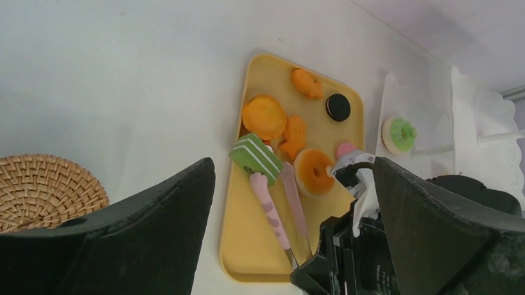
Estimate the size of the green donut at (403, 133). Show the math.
Real size ≈ 5.9 cm
Edge pixels: (394, 120), (411, 147)
Size in the image = √((411 − 394)² + (147 − 120)²) = 32 px
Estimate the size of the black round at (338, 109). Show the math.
Real size ≈ 4.7 cm
Edge pixels: (338, 94), (338, 121)
Size in the image = 121 − 94 = 27 px
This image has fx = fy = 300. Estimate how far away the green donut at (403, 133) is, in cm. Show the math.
Distance = focal length × real size / size in the image = 300 × 5.9 / 32 = 55.3 cm
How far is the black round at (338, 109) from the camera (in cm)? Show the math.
Distance = focal length × real size / size in the image = 300 × 4.7 / 27 = 52.2 cm
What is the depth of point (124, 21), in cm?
35.8
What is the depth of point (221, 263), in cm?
34.0
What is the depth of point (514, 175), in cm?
49.5
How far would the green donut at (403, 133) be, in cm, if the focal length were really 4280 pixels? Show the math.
Distance = focal length × real size / size in the image = 4280 × 5.9 / 32 = 789.1 cm
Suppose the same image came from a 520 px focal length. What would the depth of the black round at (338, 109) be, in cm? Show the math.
Distance = focal length × real size / size in the image = 520 × 4.7 / 27 = 90.5 cm
